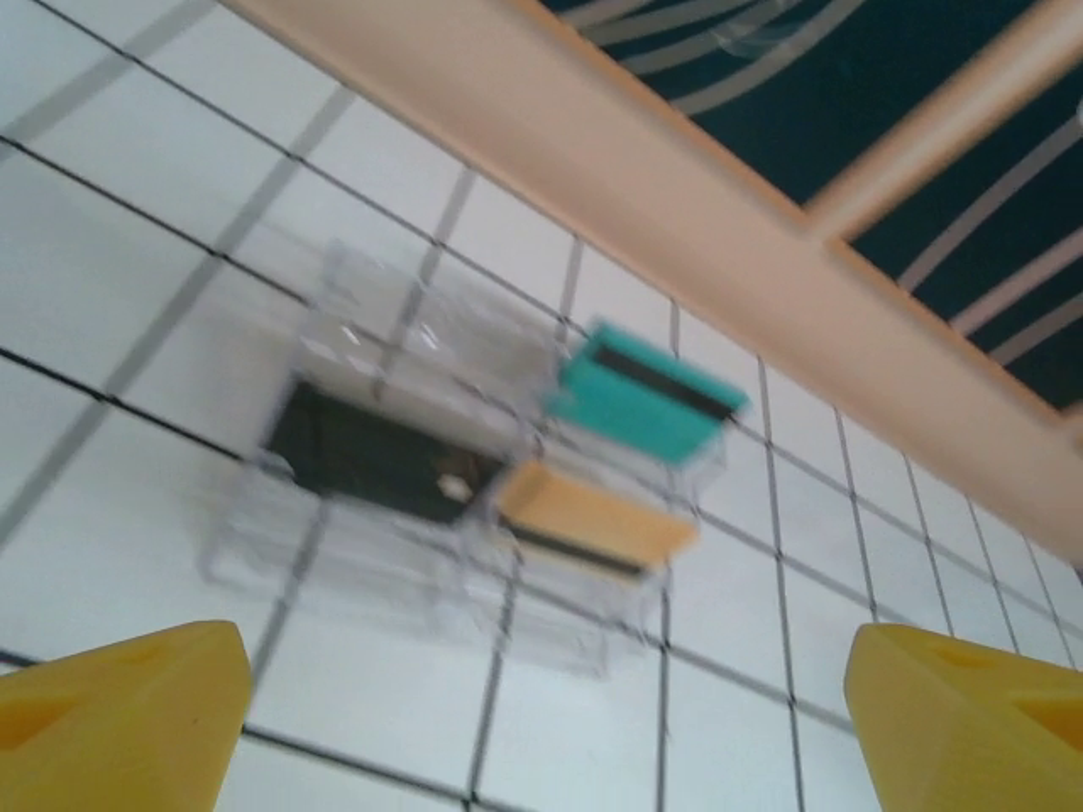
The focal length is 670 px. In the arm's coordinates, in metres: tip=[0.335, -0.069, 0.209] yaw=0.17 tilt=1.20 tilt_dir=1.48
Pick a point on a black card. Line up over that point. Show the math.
Black card: pixel (364, 457)
Spot straight below the gripper: (218, 810)
Error right in the picture ≈ 0.010 m
Error up in the picture ≈ 0.115 m
Picture right, in the arm's axes = (cos(yaw), sin(yaw)) = (cos(0.17), sin(0.17)) = (0.986, 0.169)
Picture up, in the arm's axes = (-sin(yaw), cos(yaw)) = (-0.169, 0.986)
Move = error right × picture right + error up × picture up = 0.010 × (0.986, 0.169) + 0.115 × (-0.169, 0.986) = (-0.010, 0.115) m
Goal = tip + move = (0.335, -0.069) + (-0.010, 0.115) = (0.325, 0.046) m
Distance to move = √((-0.010)² + 0.115²) = 0.115 m
Lined up before moving (within 0.02 m)? 0.115 ≥ 0.02, so no
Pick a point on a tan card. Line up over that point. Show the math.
Tan card: pixel (593, 521)
Spot straight below the gripper: (218, 810)
Error right in the picture ≈ 0.116 m
Error up in the picture ≈ 0.116 m
Picture right, in the arm's axes = (cos(yaw), sin(yaw)) = (cos(0.17), sin(0.17)) = (0.986, 0.169)
Picture up, in the arm's axes = (-sin(yaw), cos(yaw)) = (-0.169, 0.986)
Move = error right × picture right + error up × picture up = 0.116 × (0.986, 0.169) + 0.116 × (-0.169, 0.986) = (0.095, 0.134) m
Goal = tip + move = (0.335, -0.069) + (0.095, 0.134) = (0.430, 0.065) m
Distance to move = √(0.095² + 0.134²) = 0.164 m
Lined up before moving (within 0.02 m)? 0.164 ≥ 0.02, so no
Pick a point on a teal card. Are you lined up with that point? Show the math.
Teal card: pixel (643, 393)
Spot straight below the gripper: (218, 810)
Error right in the picture ≈ 0.116 m
Error up in the picture ≈ 0.163 m
Picture right, in the arm's axes = (cos(yaw), sin(yaw)) = (cos(0.17), sin(0.17)) = (0.986, 0.169)
Picture up, in the arm's axes = (-sin(yaw), cos(yaw)) = (-0.169, 0.986)
Move = error right × picture right + error up × picture up = 0.116 × (0.986, 0.169) + 0.163 × (-0.169, 0.986) = (0.087, 0.180) m
Goal = tip + move = (0.335, -0.069) + (0.087, 0.180) = (0.422, 0.111) m
Distance to move = √(0.087² + 0.180²) = 0.200 m
Lined up (within 0.02 m)? 0.200 ≥ 0.02, so no
